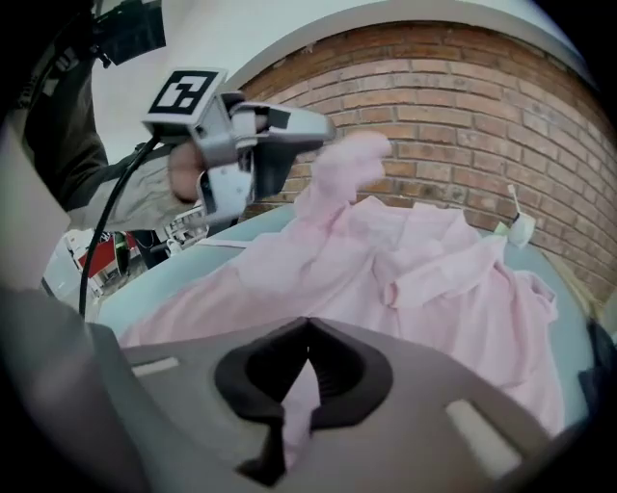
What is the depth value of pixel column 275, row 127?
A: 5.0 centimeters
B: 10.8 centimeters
B

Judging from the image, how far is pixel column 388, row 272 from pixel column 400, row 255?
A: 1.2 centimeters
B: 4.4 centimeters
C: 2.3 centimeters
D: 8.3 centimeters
B

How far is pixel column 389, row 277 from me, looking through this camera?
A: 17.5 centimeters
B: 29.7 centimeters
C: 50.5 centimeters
A

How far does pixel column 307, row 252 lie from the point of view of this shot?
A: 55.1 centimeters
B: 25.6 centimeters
B

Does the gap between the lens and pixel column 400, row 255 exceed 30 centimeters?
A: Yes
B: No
B

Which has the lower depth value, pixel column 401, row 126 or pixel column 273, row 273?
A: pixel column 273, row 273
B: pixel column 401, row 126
A

